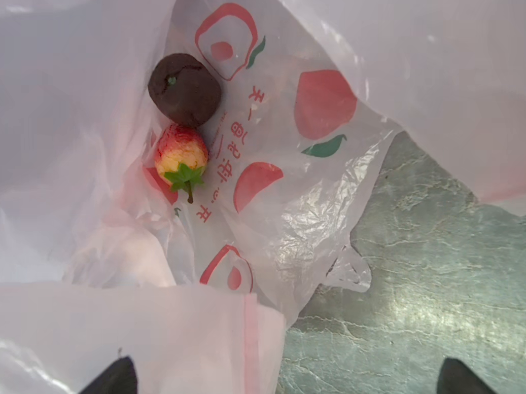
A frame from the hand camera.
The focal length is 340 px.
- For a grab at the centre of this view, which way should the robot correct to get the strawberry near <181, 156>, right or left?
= left
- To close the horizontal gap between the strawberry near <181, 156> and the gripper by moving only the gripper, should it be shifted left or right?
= left
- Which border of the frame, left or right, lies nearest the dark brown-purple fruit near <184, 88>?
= left
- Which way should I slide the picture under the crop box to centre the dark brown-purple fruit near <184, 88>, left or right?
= right
